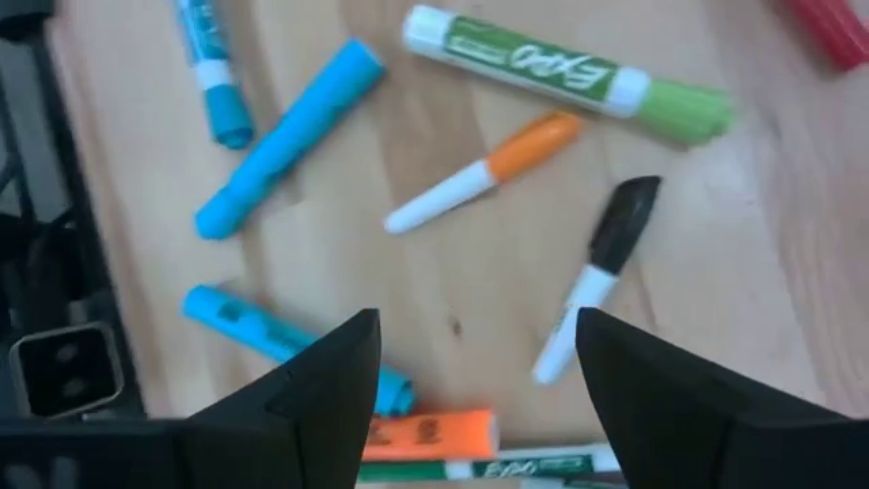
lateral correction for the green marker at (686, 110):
right
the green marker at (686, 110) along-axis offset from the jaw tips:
5.5 centimetres
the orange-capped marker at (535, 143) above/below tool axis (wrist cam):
3.4 centimetres up
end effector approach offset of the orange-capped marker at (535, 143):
7.5 centimetres
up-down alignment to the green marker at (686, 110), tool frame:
4.7 centimetres up
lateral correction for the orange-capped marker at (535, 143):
right
